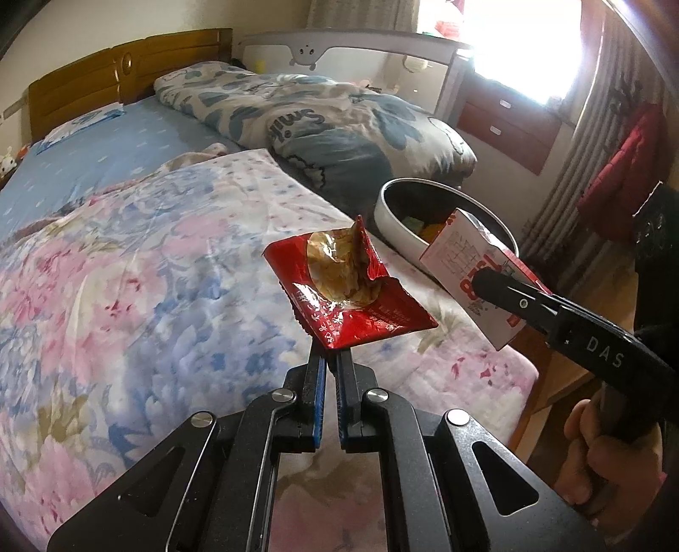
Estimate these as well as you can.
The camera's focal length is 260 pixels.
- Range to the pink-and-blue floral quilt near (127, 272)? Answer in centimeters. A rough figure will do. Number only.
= 19
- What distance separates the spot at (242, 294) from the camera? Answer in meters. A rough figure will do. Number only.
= 0.20
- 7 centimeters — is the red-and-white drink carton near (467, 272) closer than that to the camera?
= No
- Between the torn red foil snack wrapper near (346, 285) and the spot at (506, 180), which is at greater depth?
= spot at (506, 180)
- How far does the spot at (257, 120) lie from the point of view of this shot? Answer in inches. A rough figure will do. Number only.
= 20
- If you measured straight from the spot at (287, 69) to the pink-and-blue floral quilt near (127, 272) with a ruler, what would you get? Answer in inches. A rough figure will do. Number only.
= 64
